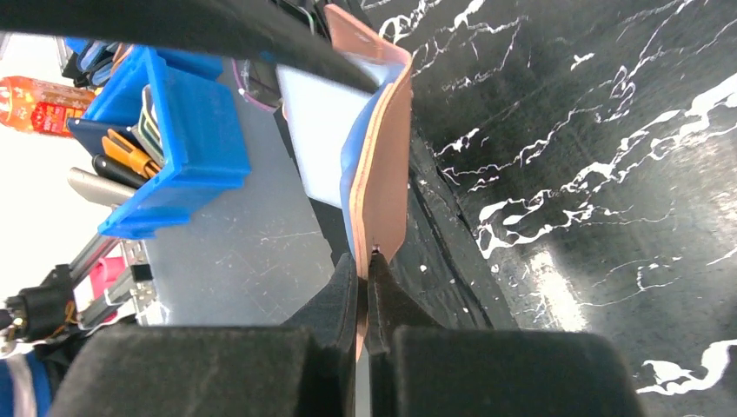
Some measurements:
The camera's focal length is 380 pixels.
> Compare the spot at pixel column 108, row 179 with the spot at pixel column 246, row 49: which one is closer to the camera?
the spot at pixel column 246, row 49
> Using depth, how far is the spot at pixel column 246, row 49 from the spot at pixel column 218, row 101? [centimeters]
approximately 42.0 centimetres
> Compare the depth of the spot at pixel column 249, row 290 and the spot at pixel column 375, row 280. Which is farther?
the spot at pixel column 249, row 290
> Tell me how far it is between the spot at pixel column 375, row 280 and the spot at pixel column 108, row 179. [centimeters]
approximately 50.1 centimetres
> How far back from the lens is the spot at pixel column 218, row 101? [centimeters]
approximately 48.0 centimetres
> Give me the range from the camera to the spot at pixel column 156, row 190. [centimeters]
approximately 41.6 centimetres
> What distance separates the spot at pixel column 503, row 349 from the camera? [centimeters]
approximately 3.3 centimetres
